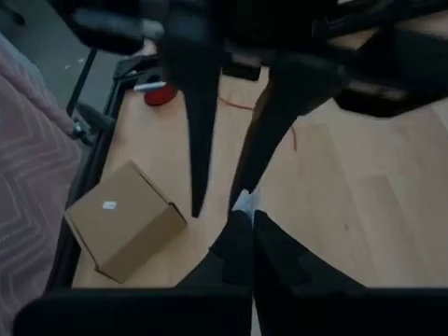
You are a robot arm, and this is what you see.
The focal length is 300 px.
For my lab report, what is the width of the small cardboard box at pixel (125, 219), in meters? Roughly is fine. Somewhere near 0.10 m.
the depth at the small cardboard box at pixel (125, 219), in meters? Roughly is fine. It's about 0.33 m away.
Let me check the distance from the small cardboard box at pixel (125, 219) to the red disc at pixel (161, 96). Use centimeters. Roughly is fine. I get 26 cm.
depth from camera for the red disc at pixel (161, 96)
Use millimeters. Somewhere near 520 mm.
